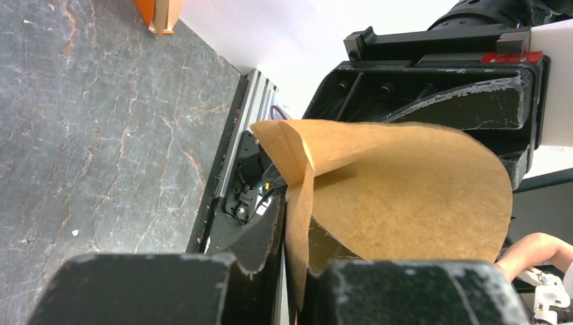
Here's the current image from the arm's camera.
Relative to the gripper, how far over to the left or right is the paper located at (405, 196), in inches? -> right 2.1 inches
